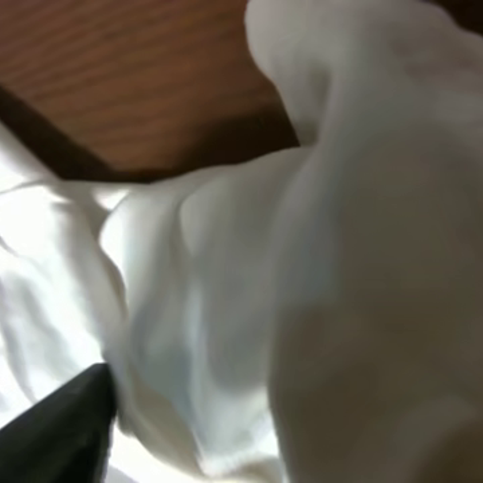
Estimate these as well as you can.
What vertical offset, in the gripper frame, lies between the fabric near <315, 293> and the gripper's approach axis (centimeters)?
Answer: 3.8 cm up relative to the gripper axis.
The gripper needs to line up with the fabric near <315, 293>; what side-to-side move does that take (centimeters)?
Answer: Roughly 0.9 cm to the right.
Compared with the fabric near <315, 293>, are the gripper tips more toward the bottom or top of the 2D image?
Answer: The gripper tips are closer to the bottom edge than the fabric near <315, 293>.
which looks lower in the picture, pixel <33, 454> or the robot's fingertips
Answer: Pixel <33, 454> is lower in the picture.
